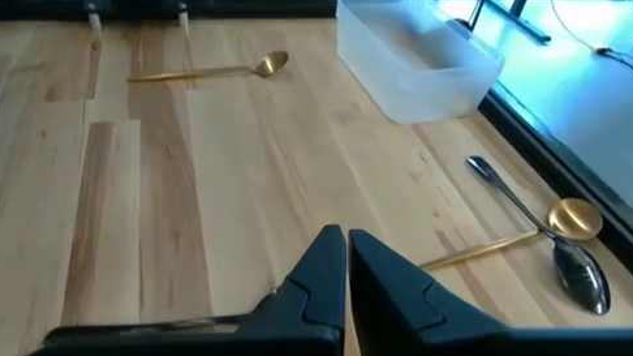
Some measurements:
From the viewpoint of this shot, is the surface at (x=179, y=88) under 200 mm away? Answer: No
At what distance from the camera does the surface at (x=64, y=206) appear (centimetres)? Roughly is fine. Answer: Roughly 31 cm
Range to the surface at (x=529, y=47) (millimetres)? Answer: Roughly 2700 mm
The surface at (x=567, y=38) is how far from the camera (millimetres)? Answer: Roughly 2894 mm
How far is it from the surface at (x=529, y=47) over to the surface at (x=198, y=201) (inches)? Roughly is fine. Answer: Roughly 115 in
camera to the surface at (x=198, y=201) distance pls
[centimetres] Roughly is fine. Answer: Roughly 34 cm
